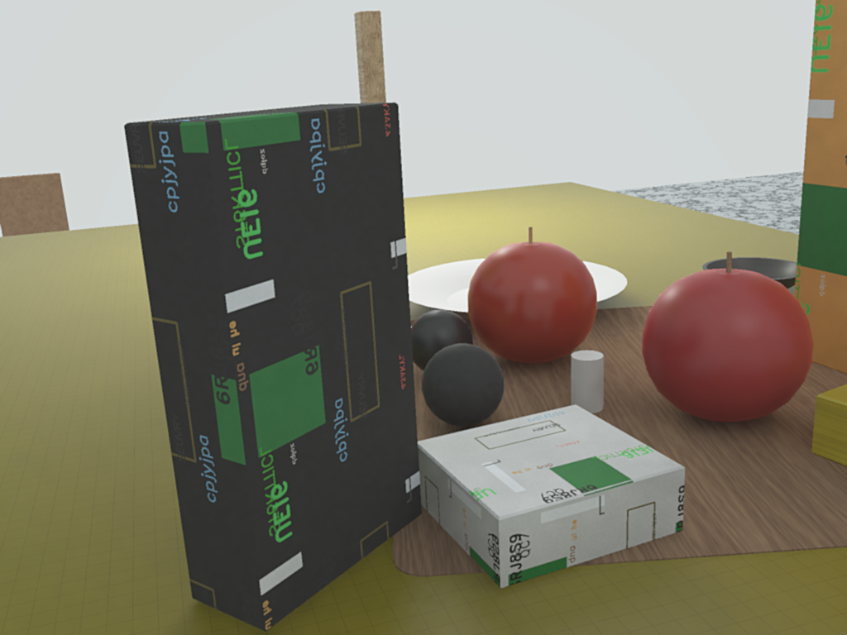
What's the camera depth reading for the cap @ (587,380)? 45.1 cm
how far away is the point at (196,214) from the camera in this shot 25.6 cm
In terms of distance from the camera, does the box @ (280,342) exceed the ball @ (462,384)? no
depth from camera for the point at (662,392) 43.5 cm
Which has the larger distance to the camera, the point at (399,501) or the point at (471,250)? the point at (471,250)
